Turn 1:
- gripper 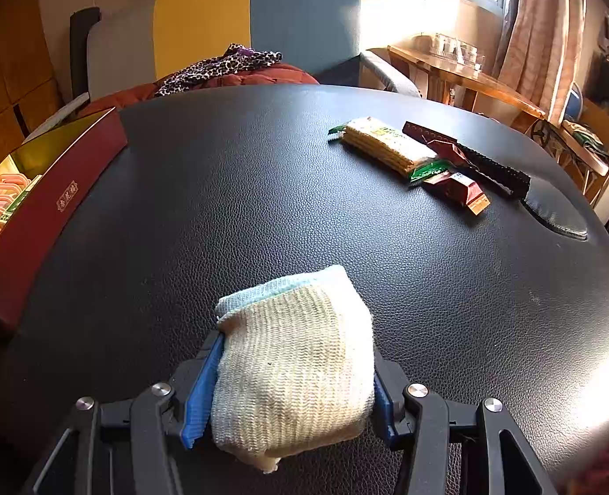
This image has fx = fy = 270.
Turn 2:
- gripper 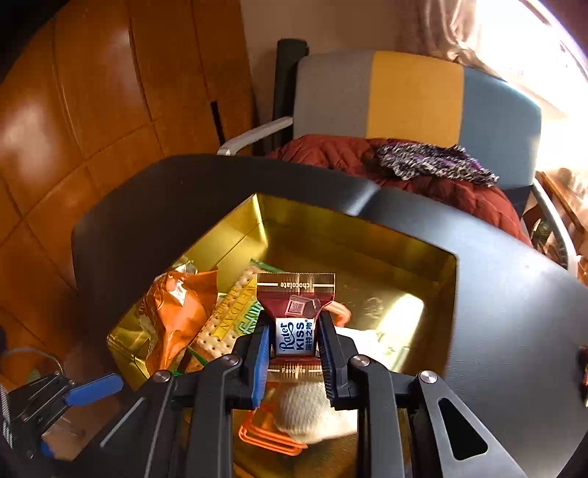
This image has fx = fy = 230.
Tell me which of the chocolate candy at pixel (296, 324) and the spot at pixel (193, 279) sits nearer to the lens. The chocolate candy at pixel (296, 324) is closer.
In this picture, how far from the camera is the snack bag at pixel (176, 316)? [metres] Roughly 0.168 metres.
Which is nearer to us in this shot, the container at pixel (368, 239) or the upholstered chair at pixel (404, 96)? Looks like the container.
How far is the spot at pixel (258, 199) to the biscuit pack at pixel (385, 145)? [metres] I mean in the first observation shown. I get 0.129 metres.
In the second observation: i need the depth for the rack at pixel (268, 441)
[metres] Looks like 0.122 metres.
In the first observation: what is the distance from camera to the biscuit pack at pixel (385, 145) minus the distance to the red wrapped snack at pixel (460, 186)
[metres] Looks like 0.033 metres.
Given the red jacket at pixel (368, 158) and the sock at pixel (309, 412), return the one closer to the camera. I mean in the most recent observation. Pretty sure it's the sock.
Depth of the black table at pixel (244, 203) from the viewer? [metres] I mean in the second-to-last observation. About 0.195 metres.
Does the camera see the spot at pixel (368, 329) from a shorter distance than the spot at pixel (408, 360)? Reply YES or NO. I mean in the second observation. NO.
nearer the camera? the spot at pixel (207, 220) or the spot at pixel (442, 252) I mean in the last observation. The spot at pixel (442, 252), I think.
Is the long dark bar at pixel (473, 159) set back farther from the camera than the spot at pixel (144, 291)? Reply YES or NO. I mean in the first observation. YES.
